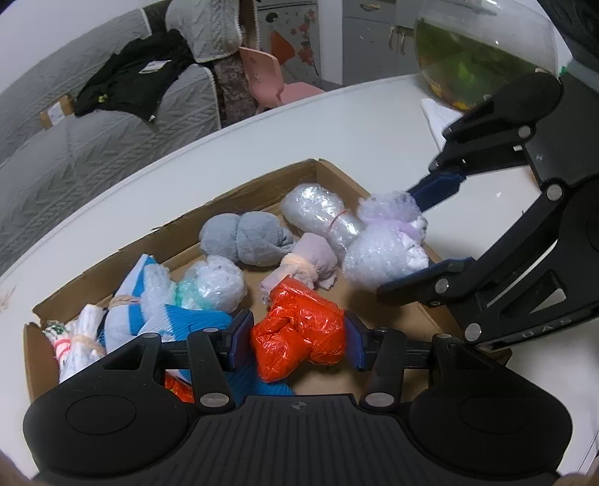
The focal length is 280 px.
1. i need the depth for the spot at (320, 332)
A: 8.8 in
B: 26.4 in
C: 5.1 in
D: 15.3 in
C
2. Would you say the spot at (368, 259) or the spot at (187, 21) is farther from the camera?
A: the spot at (187, 21)
B: the spot at (368, 259)
A
3. So how much further back is the spot at (205, 217) than the spot at (441, 366), then?
A: 19.4 in
B: 10.3 in
C: 2.9 in
D: 5.4 in
D
4. depth of the spot at (488, 140)
A: 2.5 in
B: 4.4 in
B
5. Distance of the spot at (236, 293) from the lens?
A: 6.1 in
B: 14.3 in
C: 4.0 in
D: 9.4 in
A
6. Estimate the real-world distance between the spot at (320, 332) and the spot at (236, 293).
A: 4.6 in
B: 2.1 in
C: 10.1 in
B
7. In three-dimensional space, how far apart are the spot at (205, 217) and the spot at (488, 140)?
A: 11.2 in
B: 7.7 in
C: 5.3 in
B
